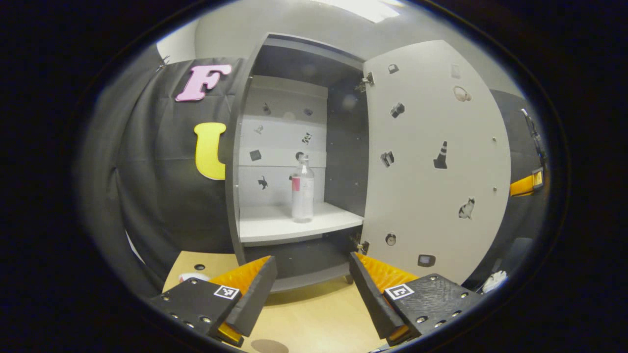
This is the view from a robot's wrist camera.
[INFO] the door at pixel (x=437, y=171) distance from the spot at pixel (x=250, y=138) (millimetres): 607
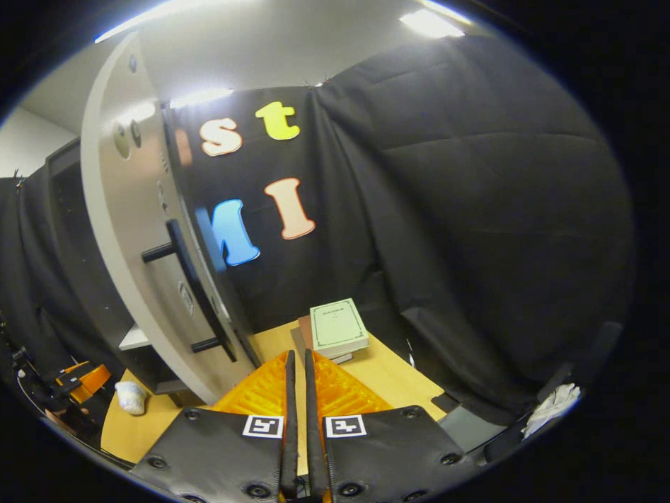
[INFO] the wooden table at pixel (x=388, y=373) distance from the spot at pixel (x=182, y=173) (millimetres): 815
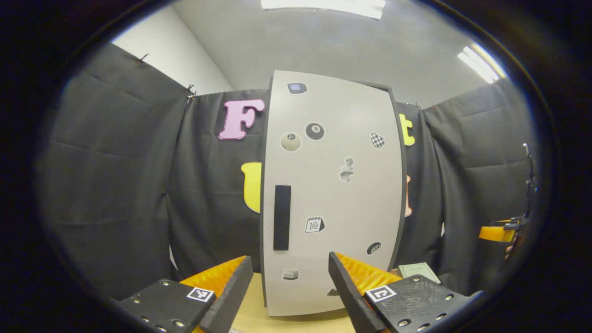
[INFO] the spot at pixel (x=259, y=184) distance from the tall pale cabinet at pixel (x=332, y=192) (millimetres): 558
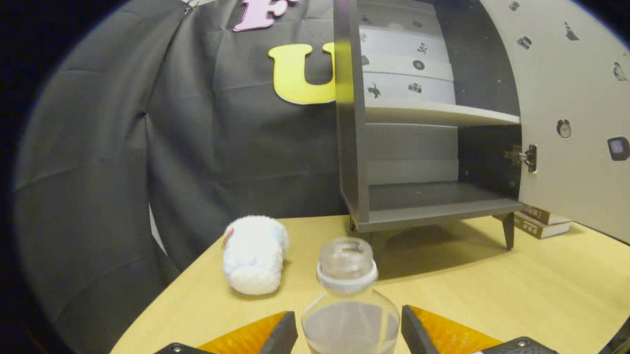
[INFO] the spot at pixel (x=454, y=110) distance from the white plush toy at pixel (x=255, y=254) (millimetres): 448
